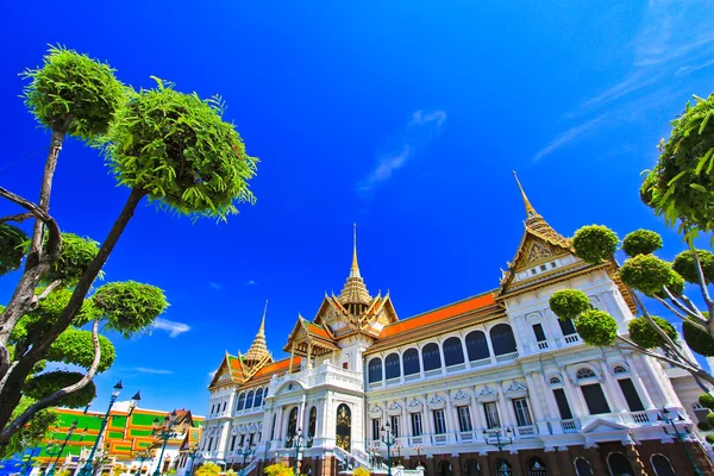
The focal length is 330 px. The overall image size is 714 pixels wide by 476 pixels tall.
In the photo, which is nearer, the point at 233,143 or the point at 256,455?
the point at 233,143

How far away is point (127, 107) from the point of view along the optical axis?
696 cm

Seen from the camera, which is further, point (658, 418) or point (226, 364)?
point (226, 364)

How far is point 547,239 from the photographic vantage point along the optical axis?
22562 mm

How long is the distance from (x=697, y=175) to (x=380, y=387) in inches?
1006

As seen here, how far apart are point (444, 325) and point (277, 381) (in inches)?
627

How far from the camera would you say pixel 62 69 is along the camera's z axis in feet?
26.0

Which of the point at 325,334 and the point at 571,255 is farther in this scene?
the point at 325,334

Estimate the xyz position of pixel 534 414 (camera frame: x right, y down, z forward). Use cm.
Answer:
(1027, 1020, 1914)

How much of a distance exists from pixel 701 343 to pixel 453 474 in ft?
49.5

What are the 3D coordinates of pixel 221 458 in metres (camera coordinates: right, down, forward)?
(-14.74, 24.08, 36.19)

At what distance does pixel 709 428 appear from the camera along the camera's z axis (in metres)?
19.7

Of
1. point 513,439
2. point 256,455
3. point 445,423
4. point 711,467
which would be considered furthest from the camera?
point 256,455

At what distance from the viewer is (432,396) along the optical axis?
78.4 ft

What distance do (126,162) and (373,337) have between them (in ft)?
90.4

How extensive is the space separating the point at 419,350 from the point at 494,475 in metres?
9.25

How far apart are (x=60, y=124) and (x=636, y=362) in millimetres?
25122

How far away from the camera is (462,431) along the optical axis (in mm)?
21688

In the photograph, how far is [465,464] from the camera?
2047 cm

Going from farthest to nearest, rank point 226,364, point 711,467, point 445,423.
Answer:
point 226,364, point 445,423, point 711,467

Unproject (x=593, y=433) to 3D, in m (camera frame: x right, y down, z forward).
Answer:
(11.68, 9.68, 16.41)

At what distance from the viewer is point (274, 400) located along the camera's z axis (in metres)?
29.1

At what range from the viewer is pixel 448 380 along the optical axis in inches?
928
